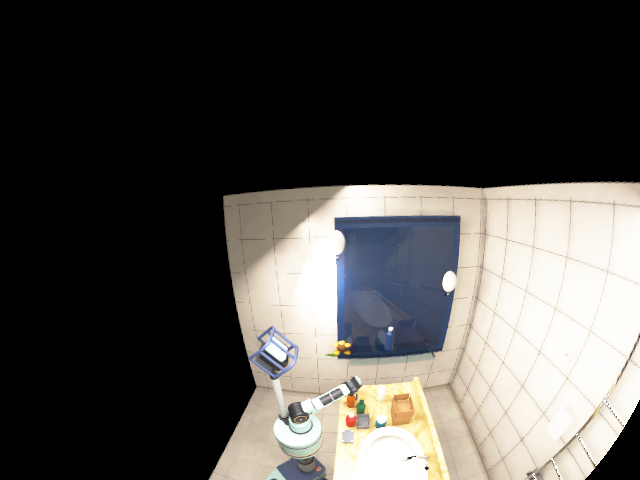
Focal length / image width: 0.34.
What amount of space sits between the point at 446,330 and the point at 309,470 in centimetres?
207.4

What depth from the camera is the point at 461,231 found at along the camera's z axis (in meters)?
1.964

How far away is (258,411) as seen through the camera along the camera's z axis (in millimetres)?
2160

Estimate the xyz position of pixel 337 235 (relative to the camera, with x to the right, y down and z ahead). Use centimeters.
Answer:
(15.3, -3.9, 187.5)

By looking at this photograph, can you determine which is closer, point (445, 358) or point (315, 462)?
point (315, 462)

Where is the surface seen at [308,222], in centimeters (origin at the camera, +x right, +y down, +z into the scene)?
(-11.5, -17.5, 214.3)

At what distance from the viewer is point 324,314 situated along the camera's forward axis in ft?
7.509

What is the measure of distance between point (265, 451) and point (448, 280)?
2738 millimetres

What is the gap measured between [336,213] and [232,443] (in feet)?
9.699

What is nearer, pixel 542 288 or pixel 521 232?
pixel 542 288

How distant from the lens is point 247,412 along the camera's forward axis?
2.118 m

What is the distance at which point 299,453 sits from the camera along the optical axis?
0.963 meters

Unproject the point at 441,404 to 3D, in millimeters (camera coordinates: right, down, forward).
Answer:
(1631, 2209, 1969)

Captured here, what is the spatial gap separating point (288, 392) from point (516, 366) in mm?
2860

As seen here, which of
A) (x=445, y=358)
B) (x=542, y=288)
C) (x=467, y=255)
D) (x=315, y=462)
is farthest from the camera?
(x=445, y=358)

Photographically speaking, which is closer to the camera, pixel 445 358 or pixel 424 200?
pixel 424 200

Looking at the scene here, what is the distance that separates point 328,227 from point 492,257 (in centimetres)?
178.8

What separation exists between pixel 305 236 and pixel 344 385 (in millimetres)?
1429

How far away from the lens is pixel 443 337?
204.0 cm

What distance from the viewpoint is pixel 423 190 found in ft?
6.411

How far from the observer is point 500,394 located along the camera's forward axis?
1178 mm

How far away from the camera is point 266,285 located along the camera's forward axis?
2.314 meters

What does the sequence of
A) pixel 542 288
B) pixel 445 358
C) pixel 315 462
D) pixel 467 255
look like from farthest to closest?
pixel 445 358 → pixel 467 255 → pixel 315 462 → pixel 542 288
